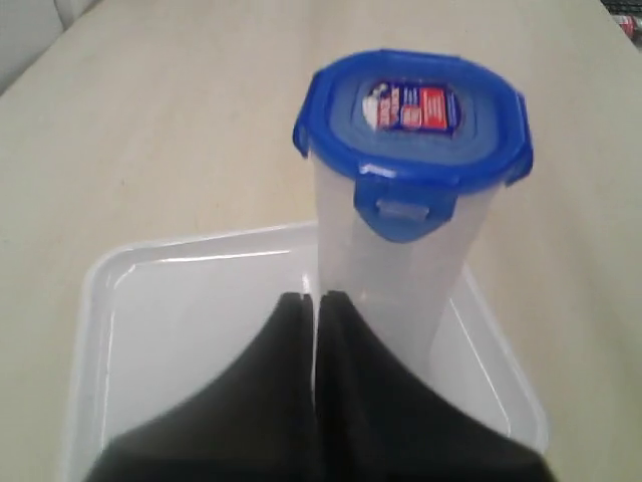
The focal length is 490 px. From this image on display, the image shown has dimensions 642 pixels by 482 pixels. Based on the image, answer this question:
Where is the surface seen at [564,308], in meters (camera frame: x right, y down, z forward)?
(0.163, 0.060, 0.332)

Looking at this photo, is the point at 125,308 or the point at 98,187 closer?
the point at 125,308

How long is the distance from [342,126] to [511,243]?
0.825 ft

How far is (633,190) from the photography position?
1.364 ft

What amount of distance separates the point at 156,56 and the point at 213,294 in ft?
1.084

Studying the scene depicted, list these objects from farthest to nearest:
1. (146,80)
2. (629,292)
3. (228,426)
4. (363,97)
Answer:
(146,80) > (629,292) > (363,97) > (228,426)

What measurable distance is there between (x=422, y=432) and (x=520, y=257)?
12.97 inches

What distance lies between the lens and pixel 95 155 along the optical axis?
42.8 centimetres

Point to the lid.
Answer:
(413, 112)

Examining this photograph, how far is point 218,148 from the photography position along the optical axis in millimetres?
438

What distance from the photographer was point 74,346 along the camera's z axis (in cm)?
30.3

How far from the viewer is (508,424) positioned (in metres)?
0.279

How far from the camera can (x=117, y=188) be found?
400 mm

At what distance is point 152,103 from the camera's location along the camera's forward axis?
483mm

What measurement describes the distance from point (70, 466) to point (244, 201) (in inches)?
8.15

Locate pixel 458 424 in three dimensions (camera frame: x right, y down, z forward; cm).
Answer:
(1.8, 2.6, 6.4)

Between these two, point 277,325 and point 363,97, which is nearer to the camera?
point 277,325

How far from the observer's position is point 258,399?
0.227 feet
